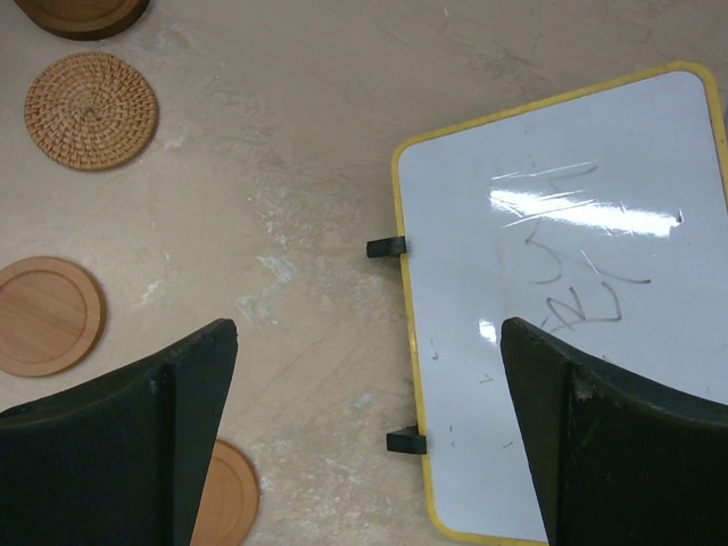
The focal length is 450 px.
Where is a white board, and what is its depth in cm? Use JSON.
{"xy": [572, 216], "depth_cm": 29.2}
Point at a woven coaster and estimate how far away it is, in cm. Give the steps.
Position in the image: (89, 105)
Edges: (42, 73), (140, 151)
Apparent size = sqrt((140 - 42)^2 + (151 - 73)^2) = 125 px
Actual size: about 10.3 cm
Distance from the camera = focal length * actual size / apparent size = 450 * 10.3 / 125 = 37.1 cm
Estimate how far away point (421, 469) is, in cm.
35.3
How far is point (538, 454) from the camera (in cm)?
11.7
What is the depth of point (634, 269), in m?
0.275
